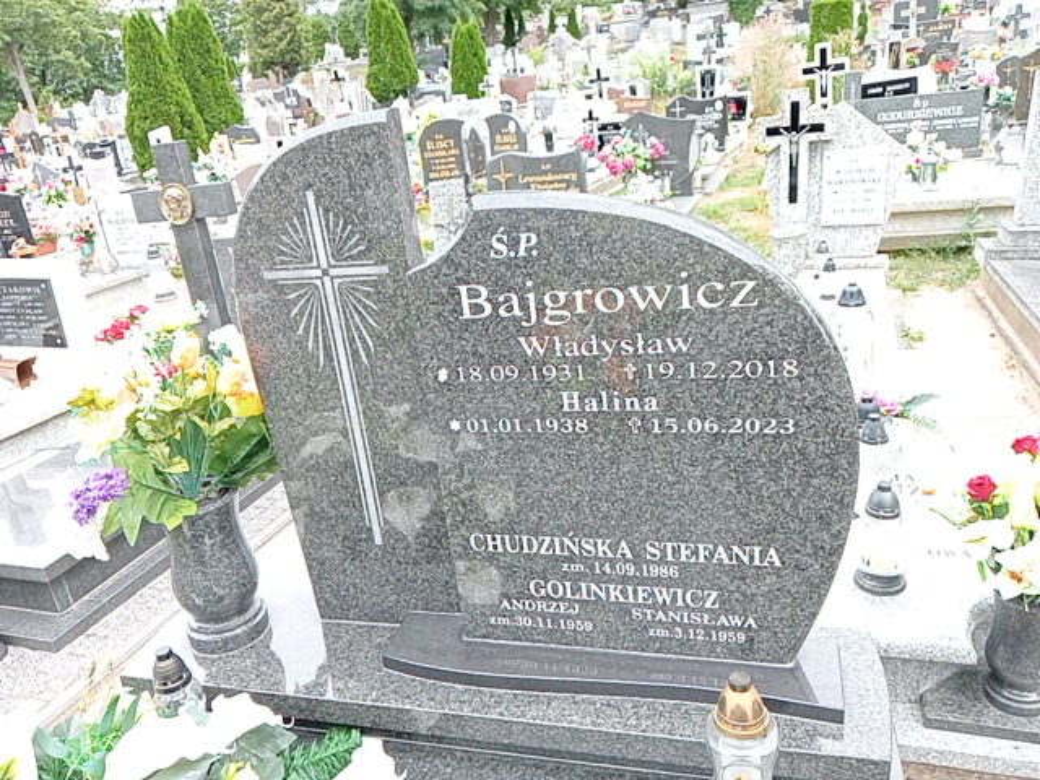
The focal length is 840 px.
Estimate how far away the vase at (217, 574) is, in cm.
139.8
